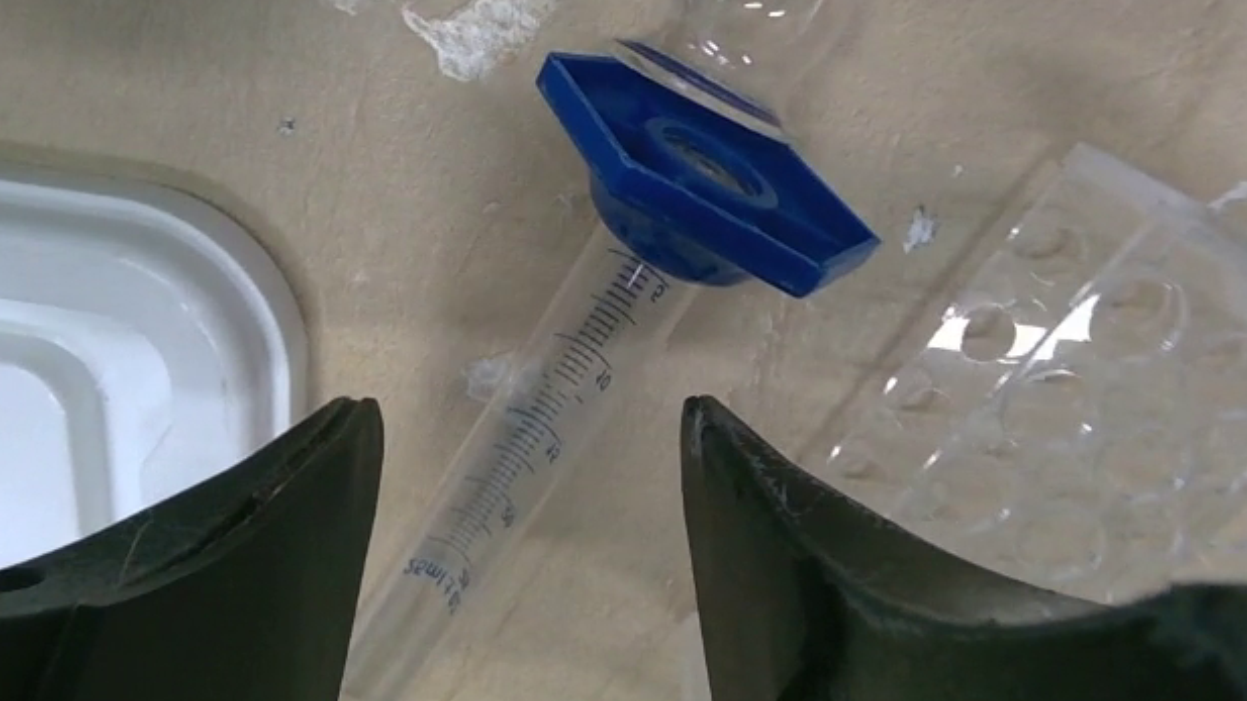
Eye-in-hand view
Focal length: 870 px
What's the actual width across the blue cap?
=> 44 millimetres
What's the range from the camera to the blue cap?
=> 120 millimetres
